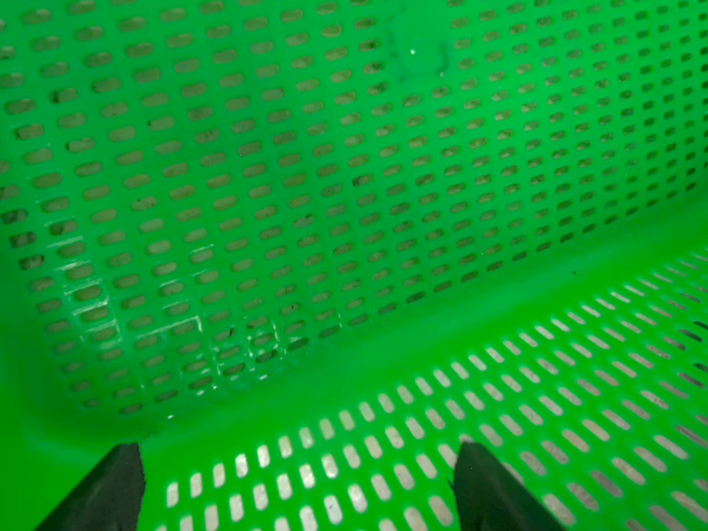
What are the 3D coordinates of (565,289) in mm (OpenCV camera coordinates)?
(106, 10, 238)

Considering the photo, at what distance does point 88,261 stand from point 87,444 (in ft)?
0.24

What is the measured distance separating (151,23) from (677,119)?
260 millimetres

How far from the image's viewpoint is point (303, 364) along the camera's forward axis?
0.20 m

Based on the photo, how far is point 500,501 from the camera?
0.08 metres

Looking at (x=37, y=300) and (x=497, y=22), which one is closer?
(x=37, y=300)

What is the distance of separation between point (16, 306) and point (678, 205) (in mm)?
326

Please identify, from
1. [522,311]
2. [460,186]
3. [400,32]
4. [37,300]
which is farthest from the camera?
[522,311]

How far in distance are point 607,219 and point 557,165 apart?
46mm

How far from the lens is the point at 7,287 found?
148mm

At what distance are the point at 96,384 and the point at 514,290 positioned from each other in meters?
0.20

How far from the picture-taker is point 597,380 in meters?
0.21

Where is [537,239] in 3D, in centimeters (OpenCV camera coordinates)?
(9.0, -1.4, 22.9)

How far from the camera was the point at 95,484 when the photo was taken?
0.252 ft

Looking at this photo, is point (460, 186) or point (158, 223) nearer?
point (158, 223)

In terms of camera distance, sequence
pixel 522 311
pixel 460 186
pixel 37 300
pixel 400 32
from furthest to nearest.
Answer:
pixel 522 311 → pixel 460 186 → pixel 400 32 → pixel 37 300

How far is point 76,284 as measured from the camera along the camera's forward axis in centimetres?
15.7

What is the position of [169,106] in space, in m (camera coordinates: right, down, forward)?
(-0.070, -0.057, 0.152)

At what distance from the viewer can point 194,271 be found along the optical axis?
17.2 cm

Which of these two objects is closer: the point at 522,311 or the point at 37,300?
the point at 37,300

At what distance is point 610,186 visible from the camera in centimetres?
24.0

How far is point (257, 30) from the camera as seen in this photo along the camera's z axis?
156mm

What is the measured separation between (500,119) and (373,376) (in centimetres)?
12.8
